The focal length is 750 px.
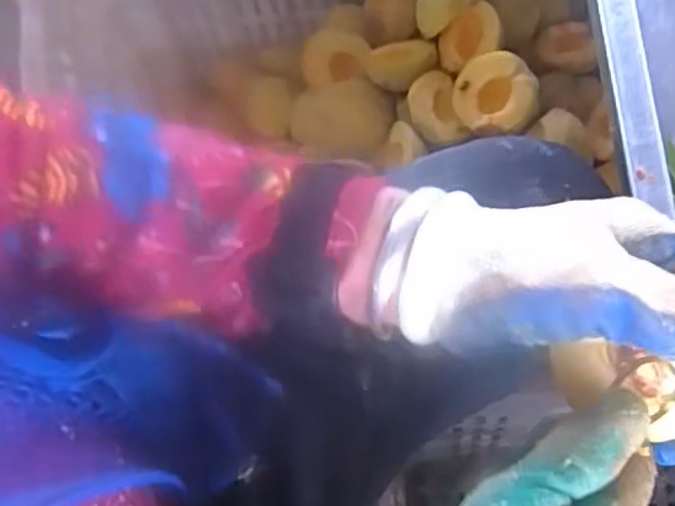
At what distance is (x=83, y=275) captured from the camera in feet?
1.014

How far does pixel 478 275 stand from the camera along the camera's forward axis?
0.816ft

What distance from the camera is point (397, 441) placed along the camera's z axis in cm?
41.1

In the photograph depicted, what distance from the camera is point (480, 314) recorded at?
0.829 ft

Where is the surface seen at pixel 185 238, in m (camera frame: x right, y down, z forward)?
(-0.053, -0.003, 0.288)

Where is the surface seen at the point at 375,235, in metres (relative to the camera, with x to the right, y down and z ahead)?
(0.015, -0.005, 0.269)

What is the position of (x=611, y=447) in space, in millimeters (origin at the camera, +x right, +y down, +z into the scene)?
(94, 66, 237)

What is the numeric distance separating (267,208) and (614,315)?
128 millimetres

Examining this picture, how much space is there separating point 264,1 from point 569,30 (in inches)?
11.95

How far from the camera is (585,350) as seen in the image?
10.46 inches

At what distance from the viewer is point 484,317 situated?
252 millimetres

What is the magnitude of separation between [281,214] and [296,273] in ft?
0.071

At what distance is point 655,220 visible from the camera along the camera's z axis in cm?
25.9

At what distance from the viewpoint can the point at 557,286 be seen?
234 mm

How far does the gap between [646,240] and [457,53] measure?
0.465 meters

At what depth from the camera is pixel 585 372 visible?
0.268 metres
